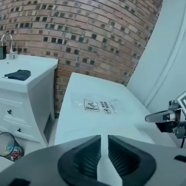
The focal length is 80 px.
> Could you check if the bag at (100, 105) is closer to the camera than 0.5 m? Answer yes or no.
yes
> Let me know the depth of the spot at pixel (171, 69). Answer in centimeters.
It's roughly 39.8 cm from the lens.
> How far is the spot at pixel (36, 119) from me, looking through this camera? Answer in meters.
0.465 m or so.
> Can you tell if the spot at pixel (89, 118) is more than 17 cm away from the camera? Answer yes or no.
yes
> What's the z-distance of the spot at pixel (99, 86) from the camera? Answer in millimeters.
It's roughly 603 mm from the lens.
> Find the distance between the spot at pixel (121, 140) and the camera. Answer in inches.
3.2 in from the camera.
